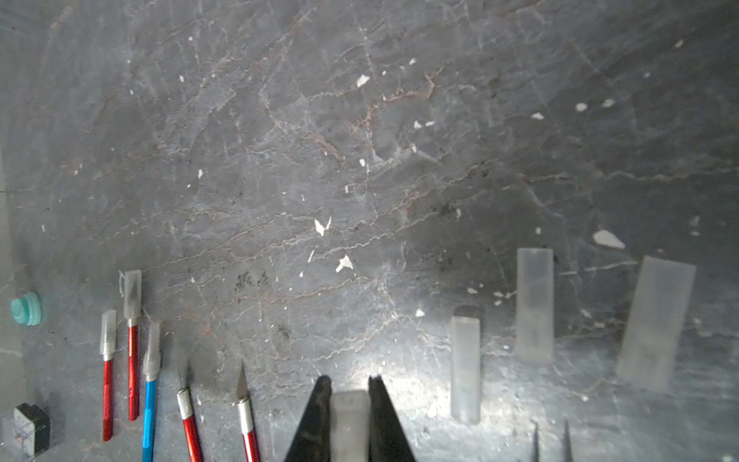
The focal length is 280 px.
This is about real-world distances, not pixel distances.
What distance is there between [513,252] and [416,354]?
6.5 centimetres

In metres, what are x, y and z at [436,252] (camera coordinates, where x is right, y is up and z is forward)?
(0.031, -0.009, 0.133)

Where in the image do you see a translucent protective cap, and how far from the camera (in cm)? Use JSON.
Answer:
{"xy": [348, 424], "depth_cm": 7.5}

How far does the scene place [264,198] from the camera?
0.571ft

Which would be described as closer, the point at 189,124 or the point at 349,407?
the point at 349,407

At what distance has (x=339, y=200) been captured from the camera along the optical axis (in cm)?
15.2

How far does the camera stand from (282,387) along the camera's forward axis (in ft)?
0.58

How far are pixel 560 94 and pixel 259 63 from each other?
0.530ft

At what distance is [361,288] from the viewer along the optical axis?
150 mm

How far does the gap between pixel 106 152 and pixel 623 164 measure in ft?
1.25

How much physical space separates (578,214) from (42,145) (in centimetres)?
54.1

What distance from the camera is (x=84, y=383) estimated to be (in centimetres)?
30.7

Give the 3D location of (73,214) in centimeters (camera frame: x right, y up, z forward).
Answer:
(-33.8, 1.7, 29.4)

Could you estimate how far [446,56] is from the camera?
0.413 feet

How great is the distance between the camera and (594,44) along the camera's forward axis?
0.11 metres

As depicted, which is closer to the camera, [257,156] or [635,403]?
[635,403]

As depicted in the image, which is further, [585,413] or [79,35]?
[79,35]

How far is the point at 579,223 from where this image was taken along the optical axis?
0.363 feet
